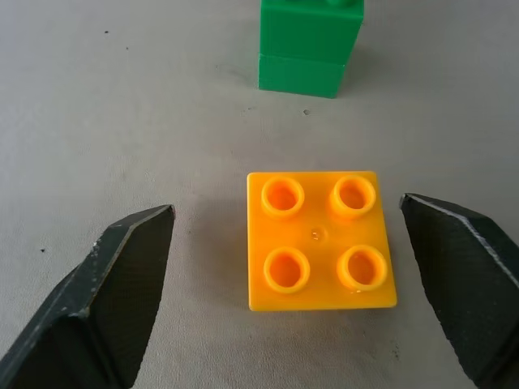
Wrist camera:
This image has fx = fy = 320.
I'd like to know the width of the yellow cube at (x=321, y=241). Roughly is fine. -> 4 cm.
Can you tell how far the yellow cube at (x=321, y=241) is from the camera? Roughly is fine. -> 9 cm.
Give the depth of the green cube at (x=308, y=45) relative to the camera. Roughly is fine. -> 11 cm.
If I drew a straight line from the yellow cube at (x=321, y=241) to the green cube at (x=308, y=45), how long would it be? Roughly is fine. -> 7 cm.
